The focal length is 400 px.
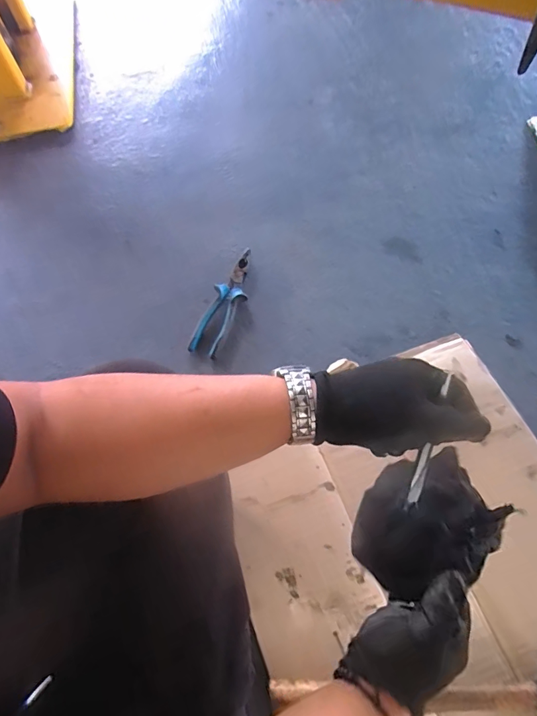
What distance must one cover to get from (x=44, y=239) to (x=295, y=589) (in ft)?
2.32

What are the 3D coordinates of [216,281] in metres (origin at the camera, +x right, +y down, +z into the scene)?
(-0.089, -0.129, 0.671)

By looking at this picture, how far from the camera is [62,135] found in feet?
2.58

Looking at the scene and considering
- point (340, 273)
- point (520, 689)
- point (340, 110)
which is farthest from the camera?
point (340, 110)

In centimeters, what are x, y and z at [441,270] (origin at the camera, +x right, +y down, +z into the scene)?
(28.9, -14.9, 70.9)

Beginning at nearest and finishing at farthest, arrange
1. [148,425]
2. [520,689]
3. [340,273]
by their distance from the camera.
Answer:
[148,425]
[520,689]
[340,273]

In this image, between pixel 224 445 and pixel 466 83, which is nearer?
pixel 224 445

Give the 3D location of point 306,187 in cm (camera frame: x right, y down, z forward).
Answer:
(7.1, -32.6, 76.9)

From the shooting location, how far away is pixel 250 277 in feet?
2.22

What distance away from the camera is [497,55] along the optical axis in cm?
88.0

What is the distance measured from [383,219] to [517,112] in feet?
1.24

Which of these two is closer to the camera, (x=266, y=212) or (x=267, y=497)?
(x=267, y=497)

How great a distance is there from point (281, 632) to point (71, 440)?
0.39 meters

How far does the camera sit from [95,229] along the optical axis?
0.72 m

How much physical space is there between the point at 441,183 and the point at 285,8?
0.60 m

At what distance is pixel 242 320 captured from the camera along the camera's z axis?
25.39 inches

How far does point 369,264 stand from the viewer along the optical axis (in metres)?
0.71

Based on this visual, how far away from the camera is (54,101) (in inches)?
31.85

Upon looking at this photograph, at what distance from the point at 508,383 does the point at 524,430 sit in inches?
2.93

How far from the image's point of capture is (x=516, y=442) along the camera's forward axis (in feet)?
1.93

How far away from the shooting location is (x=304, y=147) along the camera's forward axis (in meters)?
0.80

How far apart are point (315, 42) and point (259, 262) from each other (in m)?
0.60
